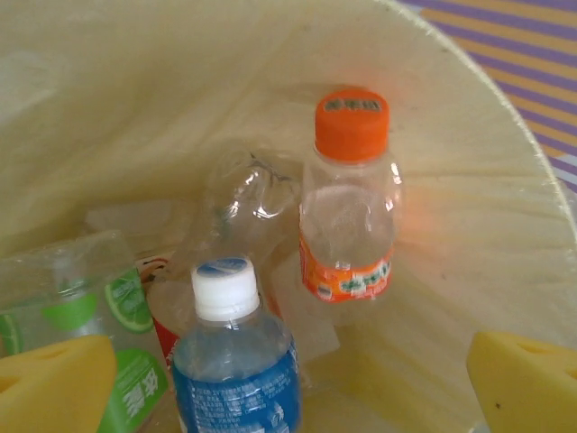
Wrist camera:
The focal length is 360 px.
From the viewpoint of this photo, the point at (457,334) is 197 millimetres away.
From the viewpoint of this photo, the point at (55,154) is 151 millimetres away.
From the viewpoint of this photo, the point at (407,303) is 223 millimetres away.
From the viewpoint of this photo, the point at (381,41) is 125 millimetres away.
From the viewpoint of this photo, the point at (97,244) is 194 millimetres away.
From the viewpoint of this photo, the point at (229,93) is 156 millimetres away.
